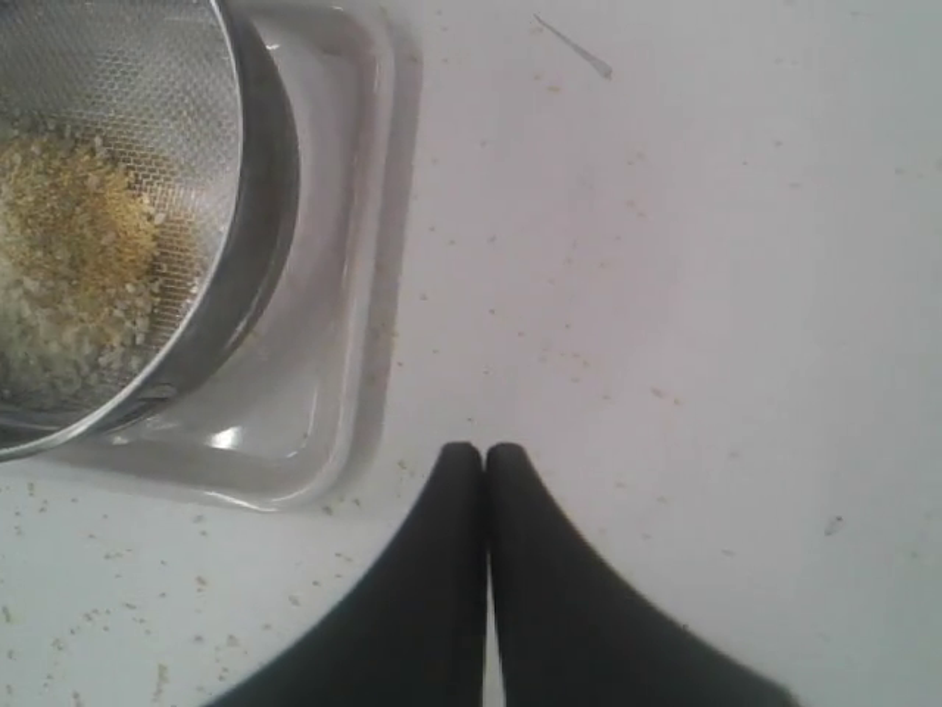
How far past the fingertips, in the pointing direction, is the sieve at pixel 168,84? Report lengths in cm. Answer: About 20.1 cm along the axis.
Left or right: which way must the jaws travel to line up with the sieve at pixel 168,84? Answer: Left, as far as I can tell.
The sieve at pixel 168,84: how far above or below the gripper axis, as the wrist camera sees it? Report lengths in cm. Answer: Just 6.0 cm up.
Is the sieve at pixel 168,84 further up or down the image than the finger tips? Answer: In the image, the sieve at pixel 168,84 appears further up.
